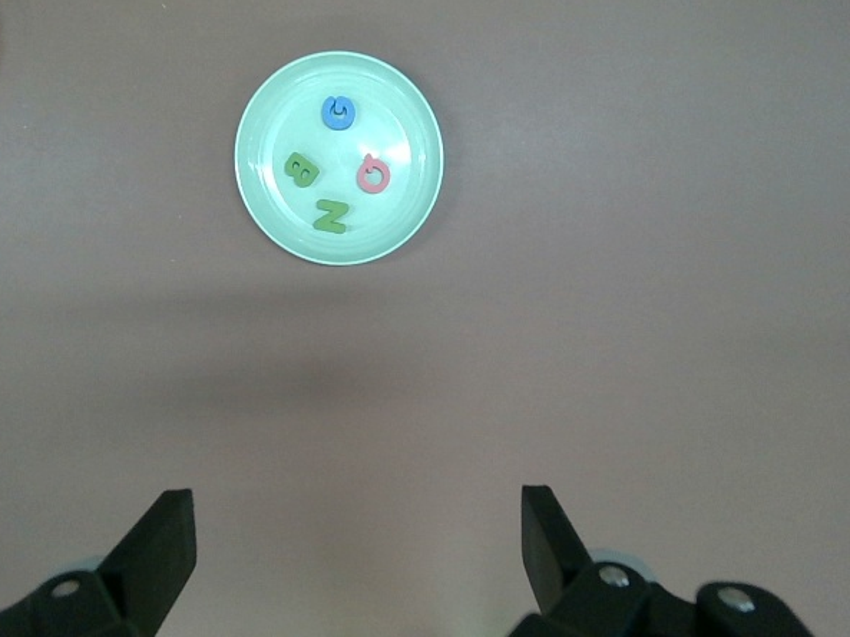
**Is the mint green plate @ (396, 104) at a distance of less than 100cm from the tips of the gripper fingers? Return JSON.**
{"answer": true}

